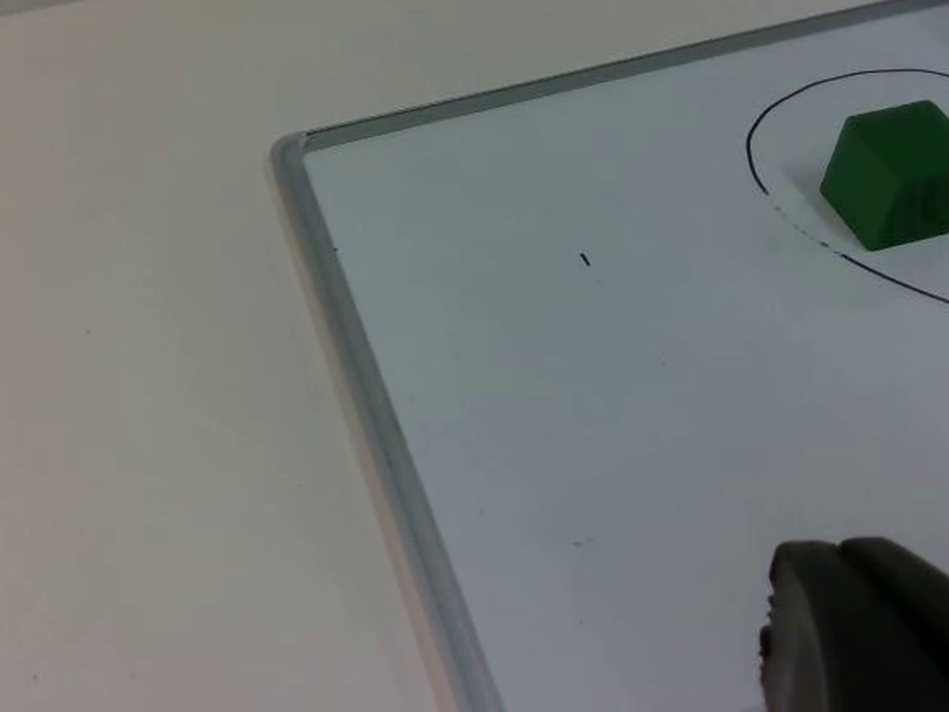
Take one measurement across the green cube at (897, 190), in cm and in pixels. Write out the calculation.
Physical size ≈ 6.7 cm
Opposite edges: (881, 109), (908, 241)
Apparent size = √((908 - 881)² + (241 - 109)²) = 135 px
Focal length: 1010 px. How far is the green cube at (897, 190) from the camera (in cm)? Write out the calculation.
Depth = focal length × physical size / apparent size = 1010 × 6.7 / 135 = 50.1 cm
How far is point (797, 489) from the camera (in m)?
0.430
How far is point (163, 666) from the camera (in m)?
0.388
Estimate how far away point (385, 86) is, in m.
0.628
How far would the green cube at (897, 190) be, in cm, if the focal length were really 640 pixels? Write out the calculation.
Depth = focal length × physical size / apparent size = 640 × 6.7 / 135 = 31.8 cm
